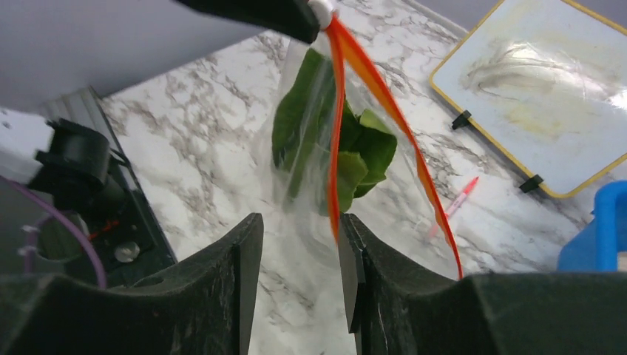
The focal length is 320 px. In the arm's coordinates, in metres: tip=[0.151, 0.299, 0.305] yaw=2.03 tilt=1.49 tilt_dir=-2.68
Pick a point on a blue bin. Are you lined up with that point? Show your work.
Blue bin: at (608, 233)
Spot straight below the gripper: (317, 331)
Gap right in the image ≈ 0.295 m
Gap up in the image ≈ 0.064 m
Image right, in the arm's axes = (cos(yaw), sin(yaw)) = (cos(2.03), sin(2.03)) = (-0.443, 0.896)
Image up, in the arm's axes = (-sin(yaw), cos(yaw)) = (-0.896, -0.443)
Move = gap right × image right + gap up × image up = 0.295 × (-0.443, 0.896) + 0.064 × (-0.896, -0.443) = (-0.188, 0.236) m
New position = tip + move = (0.151, 0.299) + (-0.188, 0.236) = (-0.037, 0.535) m
Length of the move = √((-0.188)² + 0.236²) = 0.302 m
Lined up (within 0.02 m)? 0.302 ≥ 0.02, so no
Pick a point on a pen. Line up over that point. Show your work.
Pen: at (462, 196)
Spot straight below the gripper: (317, 331)
Gap right in the image ≈ 0.219 m
Gap up in the image ≈ 0.179 m
Image right, in the arm's axes = (cos(yaw), sin(yaw)) = (cos(2.03), sin(2.03)) = (-0.443, 0.896)
Image up, in the arm's axes = (-sin(yaw), cos(yaw)) = (-0.896, -0.443)
Move = gap right × image right + gap up × image up = 0.219 × (-0.443, 0.896) + 0.179 × (-0.896, -0.443) = (-0.257, 0.117) m
New position = tip + move = (0.151, 0.299) + (-0.257, 0.117) = (-0.106, 0.416) m
Length of the move = √((-0.257)² + 0.117²) = 0.282 m
Lined up to begin with (within 0.02 m)? 0.282 ≥ 0.02, so no
